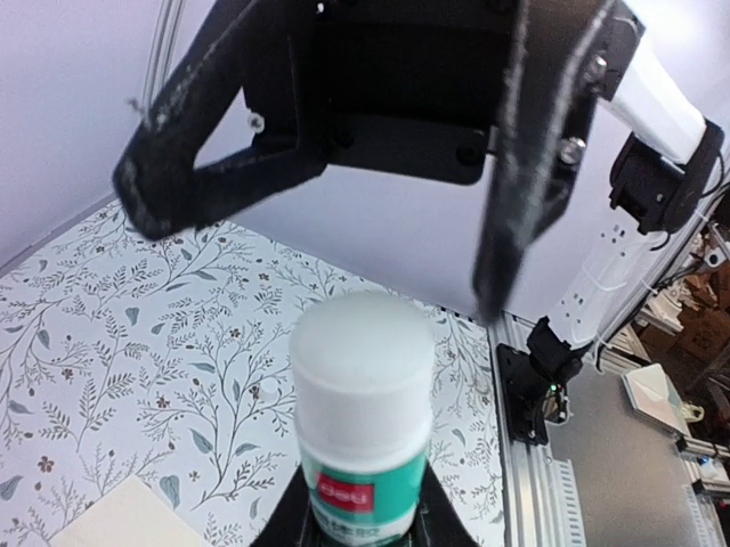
What distance separates the spot at pixel 285,388 from the camera? In centimetres, please.
roughly 43.1 cm

what is distance of the spot at pixel 95,107 to the camera
In centimetres, please.
roughly 47.7 cm

What's the camera's distance to the spot at pixel 25,301? In centimetres, please.
roughly 35.7 cm

Depth to the spot at pixel 293,62, please. In centimetres, please.
roughly 8.9 cm

